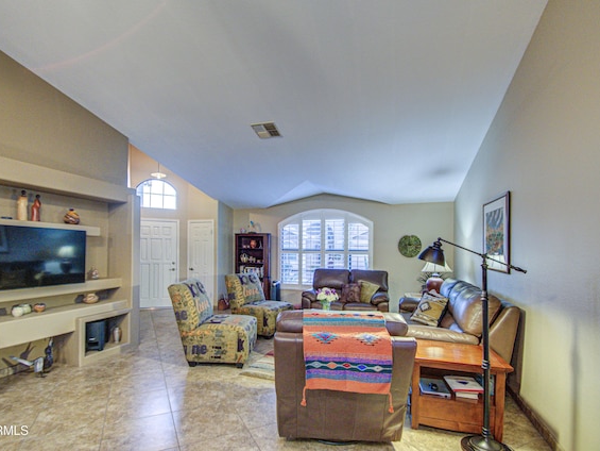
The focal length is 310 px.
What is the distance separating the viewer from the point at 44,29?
8.77ft

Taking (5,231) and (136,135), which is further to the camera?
(136,135)

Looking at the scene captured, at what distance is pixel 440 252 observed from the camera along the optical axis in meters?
2.52

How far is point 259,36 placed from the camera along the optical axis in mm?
2403

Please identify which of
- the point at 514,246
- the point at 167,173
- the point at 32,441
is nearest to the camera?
the point at 32,441

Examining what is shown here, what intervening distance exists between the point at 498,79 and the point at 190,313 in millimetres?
3961

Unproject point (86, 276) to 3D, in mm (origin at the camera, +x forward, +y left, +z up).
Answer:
(4110, 2902, -685)

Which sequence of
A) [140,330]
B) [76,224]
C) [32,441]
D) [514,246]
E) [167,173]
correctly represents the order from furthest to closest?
[167,173] → [140,330] → [76,224] → [514,246] → [32,441]

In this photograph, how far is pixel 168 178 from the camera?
6.92m

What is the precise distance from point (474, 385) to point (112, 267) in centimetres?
448

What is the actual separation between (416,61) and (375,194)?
3.69 m

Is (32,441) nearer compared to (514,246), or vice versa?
(32,441)

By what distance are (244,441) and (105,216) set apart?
11.9ft

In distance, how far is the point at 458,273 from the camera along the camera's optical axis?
5.59 meters

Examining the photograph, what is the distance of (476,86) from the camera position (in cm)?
292

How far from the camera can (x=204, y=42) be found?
251 centimetres

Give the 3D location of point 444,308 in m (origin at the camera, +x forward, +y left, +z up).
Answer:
(3.76, -1.74, -1.01)

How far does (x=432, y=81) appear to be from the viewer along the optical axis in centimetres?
277

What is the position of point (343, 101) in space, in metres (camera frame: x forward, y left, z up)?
(3.10, -0.44, 1.24)

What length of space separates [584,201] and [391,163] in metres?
2.81

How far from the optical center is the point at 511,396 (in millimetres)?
2858

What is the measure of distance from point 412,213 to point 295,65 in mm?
4678
